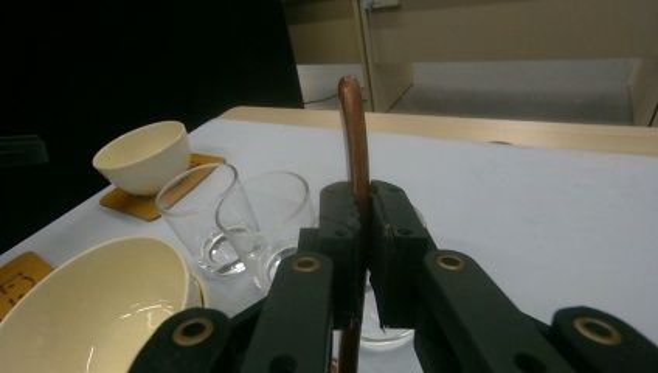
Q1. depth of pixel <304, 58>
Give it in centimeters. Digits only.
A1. 199.1

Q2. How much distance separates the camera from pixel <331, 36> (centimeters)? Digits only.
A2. 181.0

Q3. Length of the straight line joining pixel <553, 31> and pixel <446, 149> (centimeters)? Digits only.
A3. 128.9

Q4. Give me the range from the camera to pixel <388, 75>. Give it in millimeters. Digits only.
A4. 1978

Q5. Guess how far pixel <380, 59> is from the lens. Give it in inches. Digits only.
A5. 69.0

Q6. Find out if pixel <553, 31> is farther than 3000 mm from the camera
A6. No.

